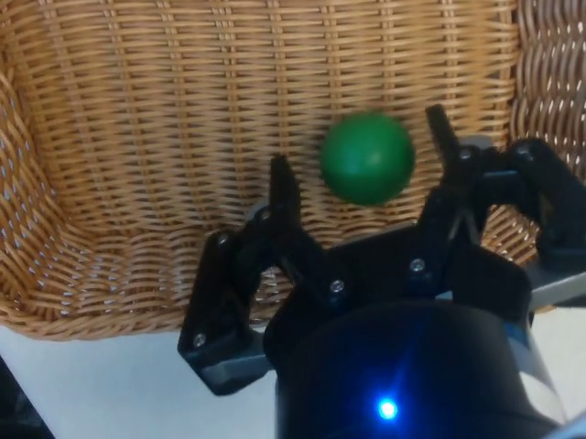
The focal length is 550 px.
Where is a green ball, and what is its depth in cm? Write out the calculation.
Position in the image: (367, 157)
Edge pixels: (320, 159), (414, 159)
Size in pixels = 414 - 320 = 94 px
Physical size: about 4.2 cm
Distance = focal length * physical size / size in pixels = 550 * 4.2 / 94 = 24.6 cm
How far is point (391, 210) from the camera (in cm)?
30.1
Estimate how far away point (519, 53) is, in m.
0.26
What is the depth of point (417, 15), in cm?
25.1
